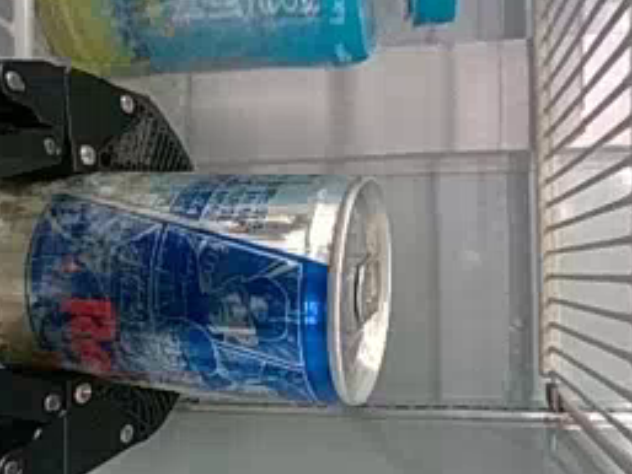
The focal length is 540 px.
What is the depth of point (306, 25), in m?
0.25
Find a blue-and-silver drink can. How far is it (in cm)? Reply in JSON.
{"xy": [205, 293], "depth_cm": 11.4}
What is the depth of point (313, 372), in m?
0.11
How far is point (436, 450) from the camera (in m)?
0.30
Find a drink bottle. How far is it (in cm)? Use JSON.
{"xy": [242, 20], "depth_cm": 25.1}
